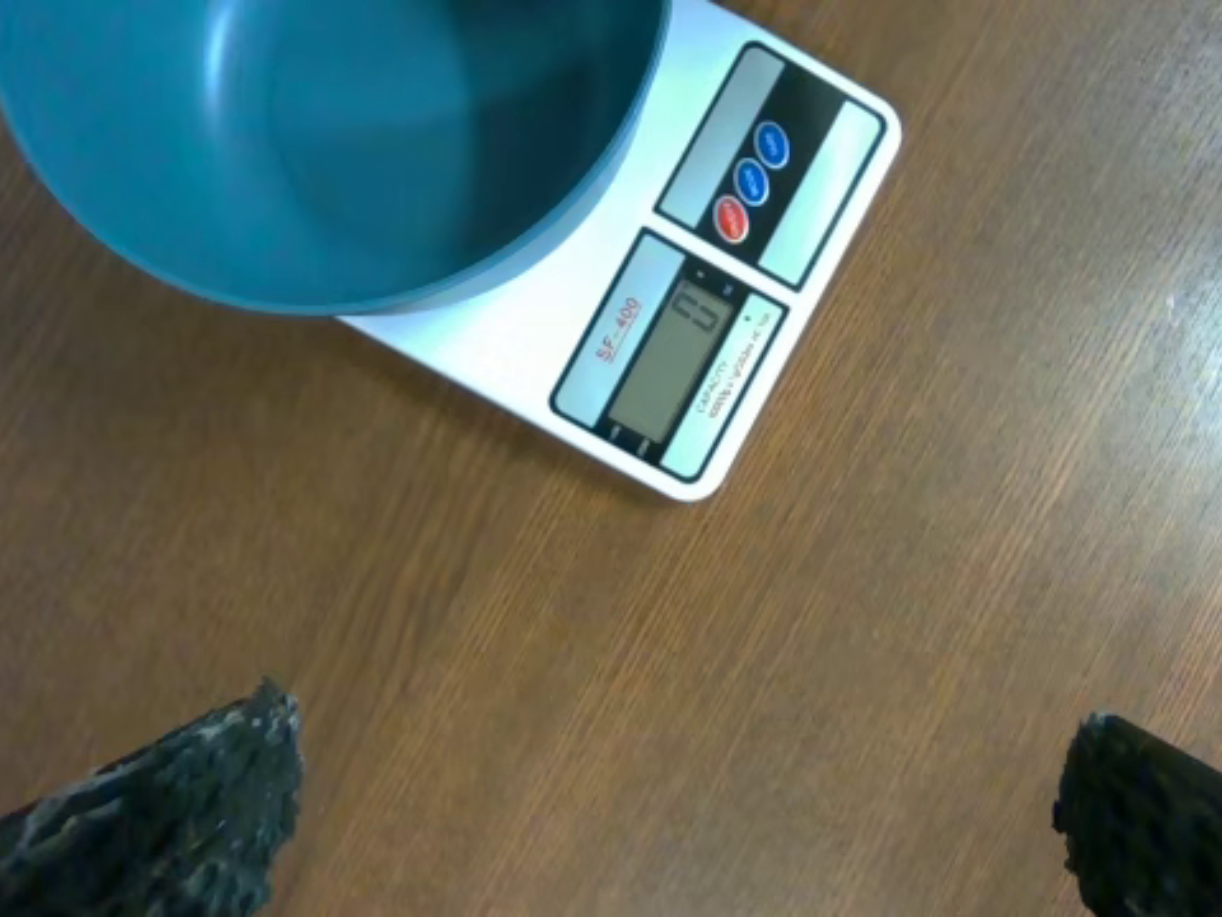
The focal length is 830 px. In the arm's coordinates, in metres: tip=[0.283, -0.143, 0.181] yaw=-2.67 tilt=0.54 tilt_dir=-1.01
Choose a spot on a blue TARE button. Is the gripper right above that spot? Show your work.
Blue TARE button: pixel (770, 136)
Where the gripper would land: (718, 603)
Error right in the picture ≈ 0.015 m
Error up in the picture ≈ 0.157 m
Picture right, in the arm's axes = (cos(yaw), sin(yaw)) = (cos(-2.67), sin(-2.67)) = (-0.891, -0.454)
Picture up, in the arm's axes = (-sin(yaw), cos(yaw)) = (0.454, -0.891)
Move = error right * picture right + error up * picture up = 0.015 * (-0.891, -0.454) + 0.157 * (0.454, -0.891) = (0.058, -0.147) m
New position = tip + move = (0.283, -0.143) + (0.058, -0.147) = (0.341, -0.290) m
Length of the move = sqrt(0.058^2 + (-0.147)^2) = 0.158 m
Lined up (within 0.02 m)? 0.158 >= 0.02, so no
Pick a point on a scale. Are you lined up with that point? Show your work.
Scale: pixel (622, 334)
Where the gripper would land: (718, 603)
Error right in the picture ≈ -0.032 m
Error up in the picture ≈ 0.089 m
Picture right, in the arm's axes = (cos(yaw), sin(yaw)) = (cos(-2.67), sin(-2.67)) = (-0.891, -0.454)
Picture up, in the arm's axes = (-sin(yaw), cos(yaw)) = (0.454, -0.891)
Move = error right * picture right + error up * picture up = -0.032 * (-0.891, -0.454) + 0.089 * (0.454, -0.891) = (0.069, -0.065) m
New position = tip + move = (0.283, -0.143) + (0.069, -0.065) = (0.352, -0.208) m
Length of the move = sqrt(0.069^2 + (-0.065)^2) = 0.095 m
Lined up (within 0.02 m)? 0.095 >= 0.02, so no
